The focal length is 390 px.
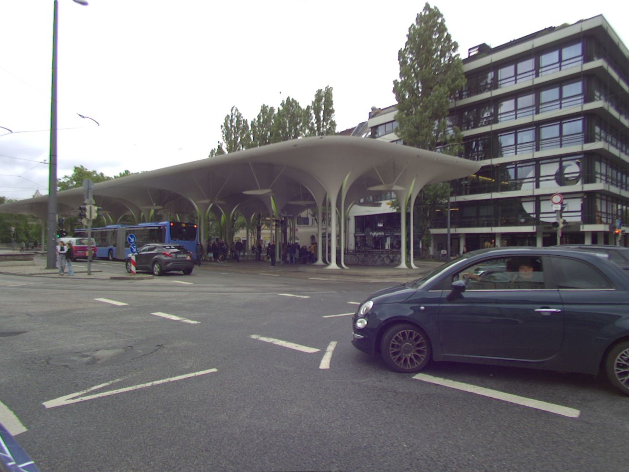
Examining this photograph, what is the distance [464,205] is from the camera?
45604mm

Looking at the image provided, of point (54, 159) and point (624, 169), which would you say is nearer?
point (54, 159)

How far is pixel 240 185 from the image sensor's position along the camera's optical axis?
33228mm

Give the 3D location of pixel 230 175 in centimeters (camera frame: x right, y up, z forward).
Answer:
(-682, 473, 3150)

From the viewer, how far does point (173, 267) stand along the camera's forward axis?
17262 mm

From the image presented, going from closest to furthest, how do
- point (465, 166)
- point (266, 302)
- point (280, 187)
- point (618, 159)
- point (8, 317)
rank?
point (8, 317) < point (266, 302) < point (465, 166) < point (280, 187) < point (618, 159)

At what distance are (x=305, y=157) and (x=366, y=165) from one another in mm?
3711

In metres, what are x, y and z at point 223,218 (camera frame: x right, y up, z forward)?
(-10.26, 1.88, 44.06)

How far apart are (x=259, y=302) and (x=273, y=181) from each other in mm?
21515

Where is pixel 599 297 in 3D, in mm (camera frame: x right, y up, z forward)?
(2871, -607, 4031)

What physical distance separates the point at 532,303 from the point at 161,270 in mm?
16467

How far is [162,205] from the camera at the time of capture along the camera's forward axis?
4108 cm

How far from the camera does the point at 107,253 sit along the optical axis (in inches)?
1307

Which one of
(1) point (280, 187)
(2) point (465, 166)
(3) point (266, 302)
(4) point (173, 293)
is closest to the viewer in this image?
(3) point (266, 302)

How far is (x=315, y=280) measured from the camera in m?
19.4

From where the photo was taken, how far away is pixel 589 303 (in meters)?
4.04

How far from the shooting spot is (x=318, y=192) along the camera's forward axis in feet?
94.4

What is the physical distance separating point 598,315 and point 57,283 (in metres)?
18.0

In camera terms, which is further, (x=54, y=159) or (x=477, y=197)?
(x=477, y=197)

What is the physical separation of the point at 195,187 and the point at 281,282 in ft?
58.2

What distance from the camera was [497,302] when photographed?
435 centimetres

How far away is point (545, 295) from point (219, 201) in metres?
33.5

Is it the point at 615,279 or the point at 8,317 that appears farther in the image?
the point at 8,317
